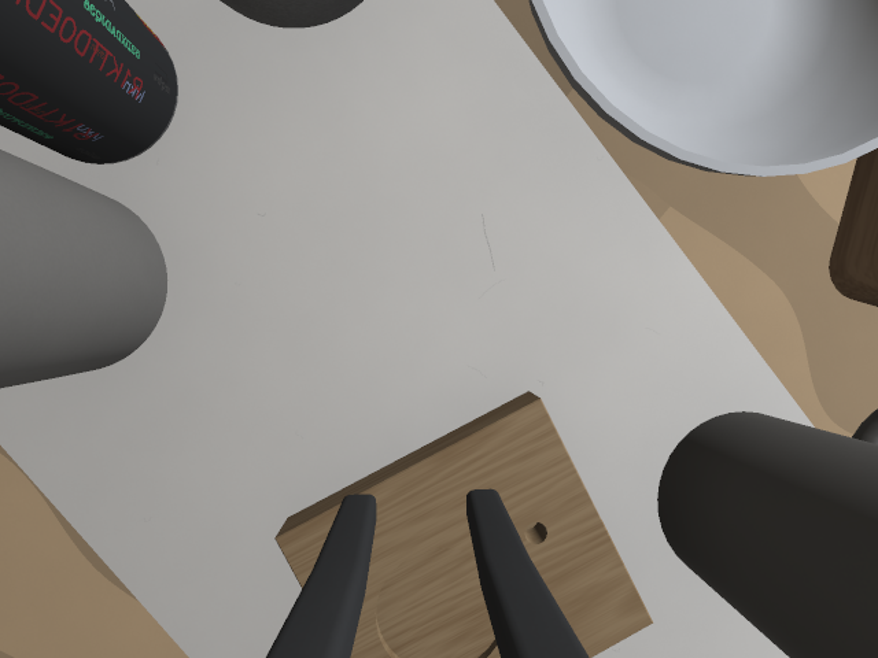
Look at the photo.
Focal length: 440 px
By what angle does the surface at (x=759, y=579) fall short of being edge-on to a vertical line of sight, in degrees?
0 deg

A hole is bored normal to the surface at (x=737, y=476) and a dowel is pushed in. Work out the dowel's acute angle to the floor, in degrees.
0 deg

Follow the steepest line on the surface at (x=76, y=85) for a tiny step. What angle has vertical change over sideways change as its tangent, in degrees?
90 deg

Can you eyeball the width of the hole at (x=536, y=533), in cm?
0.8 centimeters

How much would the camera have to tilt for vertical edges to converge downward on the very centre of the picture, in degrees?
4 deg

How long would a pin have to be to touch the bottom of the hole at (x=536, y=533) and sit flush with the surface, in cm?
1.1 centimeters

